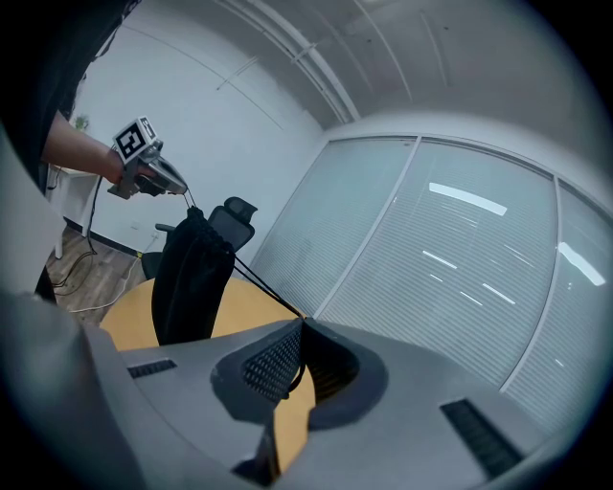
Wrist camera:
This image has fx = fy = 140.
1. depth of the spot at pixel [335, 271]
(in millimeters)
943
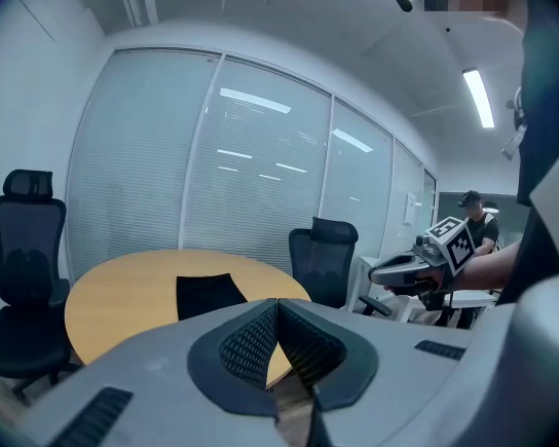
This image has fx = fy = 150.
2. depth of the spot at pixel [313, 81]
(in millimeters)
1165
